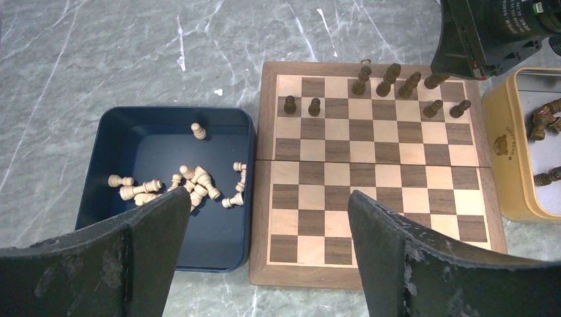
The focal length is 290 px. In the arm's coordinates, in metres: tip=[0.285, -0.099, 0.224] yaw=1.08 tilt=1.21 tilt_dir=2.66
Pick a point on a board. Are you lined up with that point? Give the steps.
Board: pixel (368, 148)
Spot straight below the gripper: (276, 228)
Gap right in the picture ≈ 0.113 m
Gap up in the picture ≈ 0.098 m
Picture right, in the arm's axes = (cos(yaw), sin(yaw)) = (cos(1.08), sin(1.08)) = (0.471, 0.882)
Picture up, in the arm's axes = (-sin(yaw), cos(yaw)) = (-0.882, 0.471)
Move = gap right · picture right + gap up · picture up = 0.113 · (0.471, 0.882) + 0.098 · (-0.882, 0.471) = (-0.033, 0.146) m
Goal = tip + move = (0.285, -0.099) + (-0.033, 0.146) = (0.252, 0.047) m
Distance to move = √((-0.033)² + 0.146²) = 0.150 m
Lined up (within 0.02 m)? 0.150 ≥ 0.02, so no
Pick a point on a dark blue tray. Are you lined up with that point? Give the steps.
Dark blue tray: pixel (147, 143)
Spot straight below the gripper: (276, 228)
Gap right in the picture ≈ -0.178 m
Gap up in the picture ≈ 0.113 m
Picture right, in the arm's axes = (cos(yaw), sin(yaw)) = (cos(1.08), sin(1.08)) = (0.471, 0.882)
Picture up, in the arm's axes = (-sin(yaw), cos(yaw)) = (-0.882, 0.471)
Move = gap right · picture right + gap up · picture up = -0.178 · (0.471, 0.882) + 0.113 · (-0.882, 0.471) = (-0.184, -0.104) m
Goal = tip + move = (0.285, -0.099) + (-0.184, -0.104) = (0.101, -0.203) m
Distance to move = √((-0.184)² + (-0.104)²) = 0.211 m
Lined up (within 0.02 m)? 0.211 ≥ 0.02, so no
